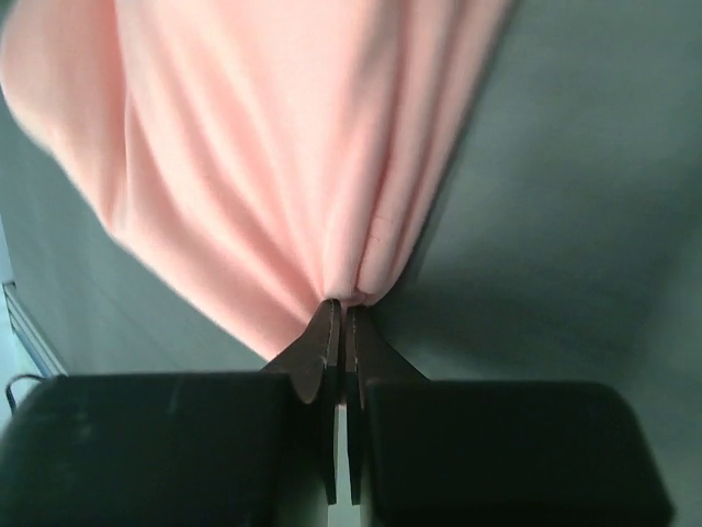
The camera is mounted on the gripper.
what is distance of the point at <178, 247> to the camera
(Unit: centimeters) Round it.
Looks like 20 cm.

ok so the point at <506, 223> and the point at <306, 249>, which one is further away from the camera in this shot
It's the point at <306, 249>.

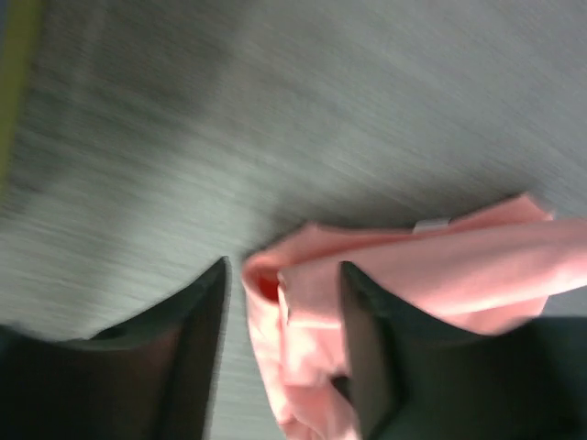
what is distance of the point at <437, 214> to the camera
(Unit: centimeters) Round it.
Looks like 24 cm.

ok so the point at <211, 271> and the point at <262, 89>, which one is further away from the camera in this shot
It's the point at <262, 89>.

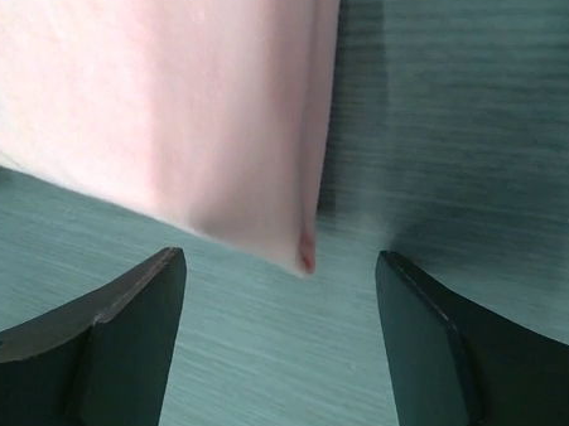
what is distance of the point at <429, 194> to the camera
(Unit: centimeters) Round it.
Looks like 14 cm.

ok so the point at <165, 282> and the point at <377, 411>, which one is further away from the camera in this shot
It's the point at <377, 411>.

